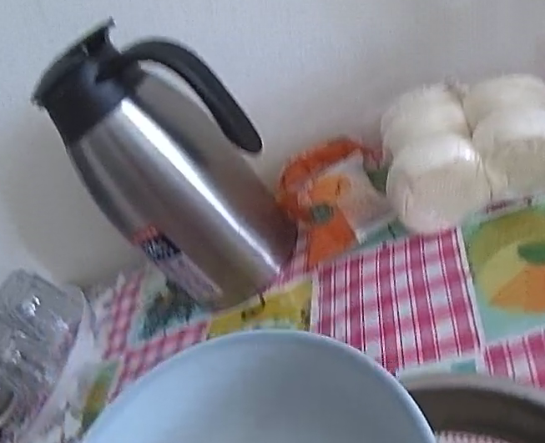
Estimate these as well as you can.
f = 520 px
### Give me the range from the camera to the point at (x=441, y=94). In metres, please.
Around 0.414 m

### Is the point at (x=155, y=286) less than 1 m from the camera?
Yes

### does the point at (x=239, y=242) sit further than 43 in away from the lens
No

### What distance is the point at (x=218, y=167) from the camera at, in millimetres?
Around 435 mm

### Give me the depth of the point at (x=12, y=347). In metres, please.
Around 0.559 m

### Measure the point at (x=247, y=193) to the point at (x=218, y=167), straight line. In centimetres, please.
Around 3.9 cm

